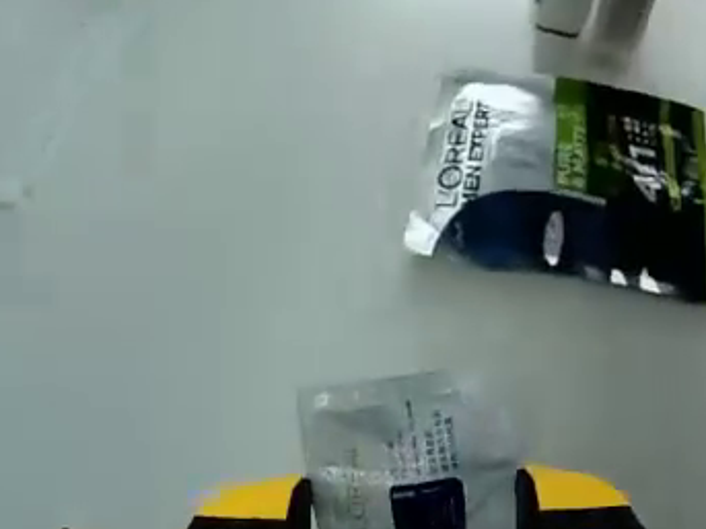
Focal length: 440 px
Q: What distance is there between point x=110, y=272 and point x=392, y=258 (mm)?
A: That's roughly 170 millimeters.
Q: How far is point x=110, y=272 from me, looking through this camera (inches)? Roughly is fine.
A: Point x=110, y=272 sits about 9 inches away.
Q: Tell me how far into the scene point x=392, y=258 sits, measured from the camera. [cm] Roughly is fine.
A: Roughly 20 centimeters.
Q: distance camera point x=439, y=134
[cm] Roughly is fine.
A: It's about 22 centimeters away.
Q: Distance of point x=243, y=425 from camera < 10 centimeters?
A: no
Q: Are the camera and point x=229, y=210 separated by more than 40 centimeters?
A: no
